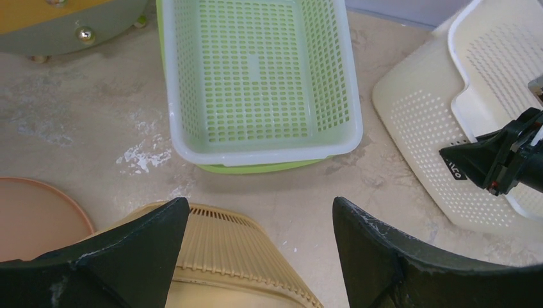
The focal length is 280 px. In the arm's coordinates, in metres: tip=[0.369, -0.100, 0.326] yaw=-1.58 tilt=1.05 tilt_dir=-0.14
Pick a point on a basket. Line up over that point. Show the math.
Basket: at (264, 105)
Where the gripper would land: (225, 208)
Gap right in the picture ≈ 0.060 m
Gap up in the picture ≈ 0.178 m
Picture right, in the arm's axes = (cos(yaw), sin(yaw)) = (cos(-1.58), sin(-1.58)) = (-0.009, -1.000)
Picture up, in the arm's axes = (-sin(yaw), cos(yaw)) = (1.000, -0.009)
Move = gap right * picture right + gap up * picture up = 0.060 * (-0.009, -1.000) + 0.178 * (1.000, -0.009) = (0.177, -0.062) m
Goal = tip + move = (0.369, -0.100) + (0.177, -0.062) = (0.546, -0.162) m
Distance to move = sqrt(0.177^2 + (-0.062)^2) = 0.188 m
Lined up before moving (within 0.02 m)? 0.188 >= 0.02, so no
